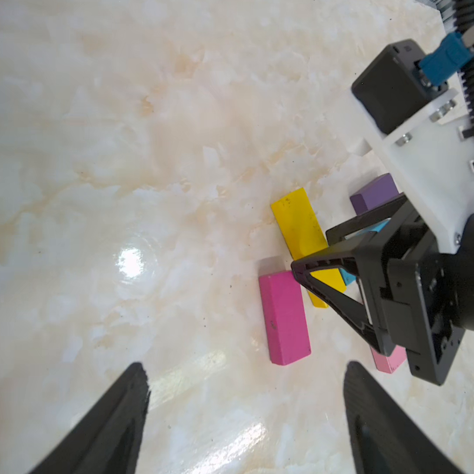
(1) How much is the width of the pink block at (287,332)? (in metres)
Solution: My estimate is 0.031 m.
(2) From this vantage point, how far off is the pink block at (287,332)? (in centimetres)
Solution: Its depth is about 21.4 cm.
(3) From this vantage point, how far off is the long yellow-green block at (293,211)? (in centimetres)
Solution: Estimated at 23.7 cm.
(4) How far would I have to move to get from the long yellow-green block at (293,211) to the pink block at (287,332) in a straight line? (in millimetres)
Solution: Roughly 87 mm in a straight line.
